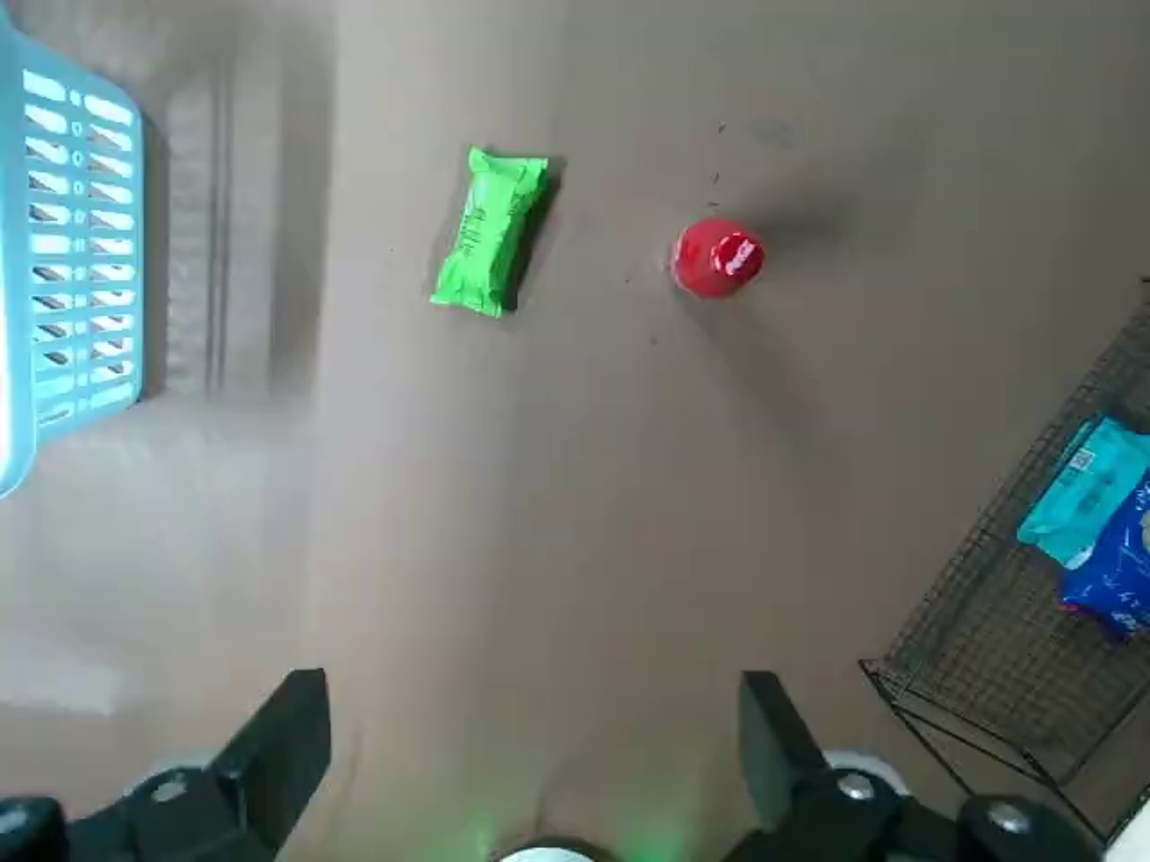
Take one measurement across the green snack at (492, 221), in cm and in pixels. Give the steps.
Actual size ≈ 11.7 cm
Opposite edges: (470, 308), (509, 159)
Size in the image = √((509 − 470)² + (308 − 159)²) = 154 px
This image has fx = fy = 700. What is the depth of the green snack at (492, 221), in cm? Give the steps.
Distance = focal length × actual size / size in the image = 700 × 11.7 / 154 = 53.2 cm
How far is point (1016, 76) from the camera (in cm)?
51.8
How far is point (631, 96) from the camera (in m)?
0.529
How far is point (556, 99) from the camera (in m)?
0.531
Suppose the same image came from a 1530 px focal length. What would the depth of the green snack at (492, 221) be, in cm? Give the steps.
Distance = focal length × actual size / size in the image = 1530 × 11.7 / 154 = 116.2 cm
